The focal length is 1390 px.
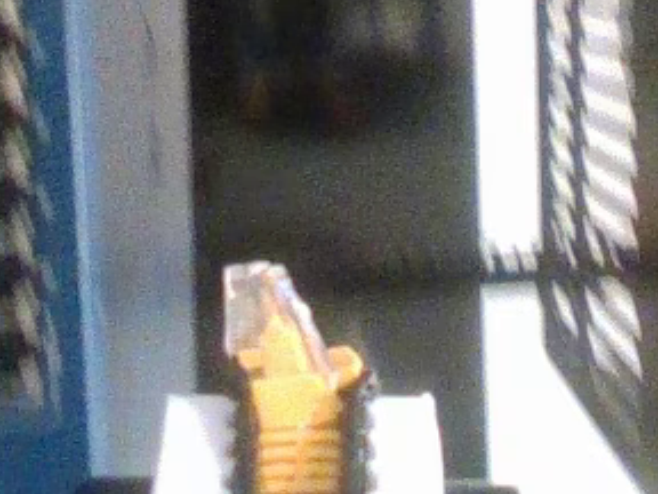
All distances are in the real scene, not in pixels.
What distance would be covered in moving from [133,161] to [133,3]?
1.43 inches

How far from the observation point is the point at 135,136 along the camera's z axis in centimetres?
30.5

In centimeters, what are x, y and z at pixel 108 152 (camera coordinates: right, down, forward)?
(-4.3, -1.8, 26.7)

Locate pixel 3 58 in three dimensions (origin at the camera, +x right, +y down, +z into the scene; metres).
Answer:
(-0.055, -0.032, 0.235)

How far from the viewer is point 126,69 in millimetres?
295

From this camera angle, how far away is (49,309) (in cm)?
24.2

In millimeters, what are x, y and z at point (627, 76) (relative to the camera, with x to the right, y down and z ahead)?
(99, -57, 462)

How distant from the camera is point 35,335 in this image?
24.3 cm

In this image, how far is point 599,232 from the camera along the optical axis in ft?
1.69

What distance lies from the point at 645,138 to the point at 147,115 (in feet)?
0.60

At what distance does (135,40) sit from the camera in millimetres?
309

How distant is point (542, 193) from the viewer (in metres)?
0.62

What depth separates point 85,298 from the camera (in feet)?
0.80

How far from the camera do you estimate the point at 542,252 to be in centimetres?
62.2
